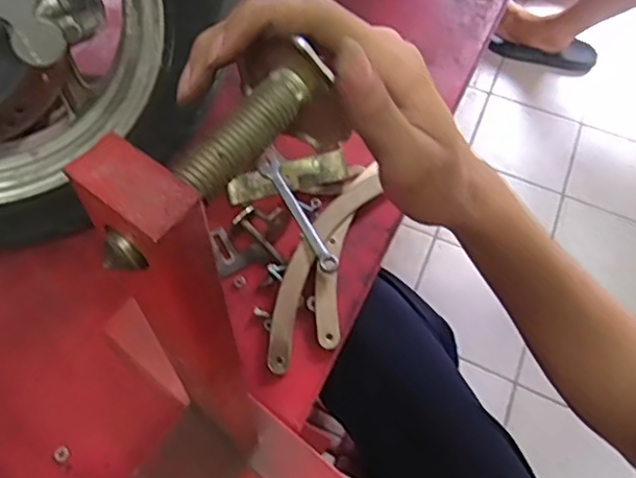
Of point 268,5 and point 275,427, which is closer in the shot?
point 268,5

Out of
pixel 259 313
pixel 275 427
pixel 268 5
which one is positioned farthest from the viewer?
pixel 259 313

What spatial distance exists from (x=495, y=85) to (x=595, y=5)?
257mm

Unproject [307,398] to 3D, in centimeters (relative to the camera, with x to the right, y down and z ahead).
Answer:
(-1.1, 13.0, 52.8)

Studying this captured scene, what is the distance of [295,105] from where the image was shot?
0.723 ft

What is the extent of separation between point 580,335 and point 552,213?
935 millimetres

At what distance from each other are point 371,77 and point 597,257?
111.1cm

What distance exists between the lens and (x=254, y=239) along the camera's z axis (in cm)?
60.0

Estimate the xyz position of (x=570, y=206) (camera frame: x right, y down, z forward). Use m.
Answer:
(0.503, -0.074, 1.228)

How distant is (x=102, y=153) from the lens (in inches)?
6.99

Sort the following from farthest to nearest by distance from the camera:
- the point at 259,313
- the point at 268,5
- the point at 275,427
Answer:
1. the point at 259,313
2. the point at 275,427
3. the point at 268,5

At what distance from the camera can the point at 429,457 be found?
1.905ft

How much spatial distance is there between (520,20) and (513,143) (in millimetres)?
311

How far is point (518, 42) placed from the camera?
4.591 feet

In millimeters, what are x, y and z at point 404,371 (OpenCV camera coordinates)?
(80, 121, 597)

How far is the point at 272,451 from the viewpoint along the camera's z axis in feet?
1.55

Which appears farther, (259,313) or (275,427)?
(259,313)

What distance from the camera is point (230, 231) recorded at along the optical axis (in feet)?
1.98

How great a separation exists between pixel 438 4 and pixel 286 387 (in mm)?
538

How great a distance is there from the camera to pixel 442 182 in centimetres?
24.0

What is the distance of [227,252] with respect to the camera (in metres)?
0.59

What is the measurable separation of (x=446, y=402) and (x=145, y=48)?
0.42 meters
